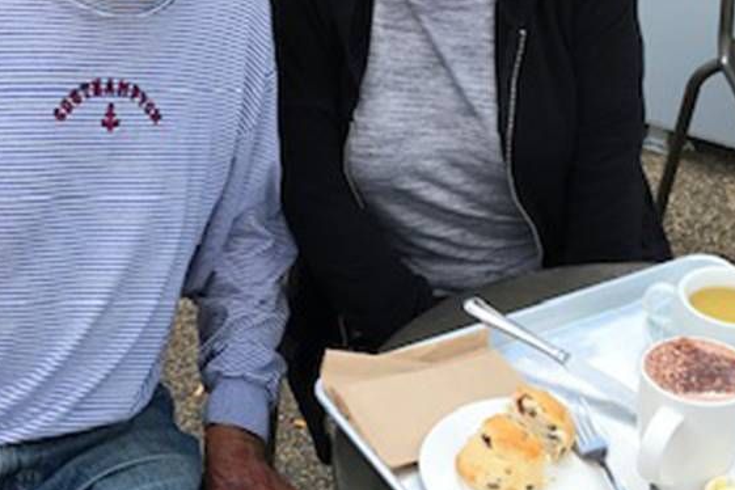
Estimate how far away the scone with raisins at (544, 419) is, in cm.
143.7
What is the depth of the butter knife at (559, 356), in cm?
159.7
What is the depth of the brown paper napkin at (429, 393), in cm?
154.0
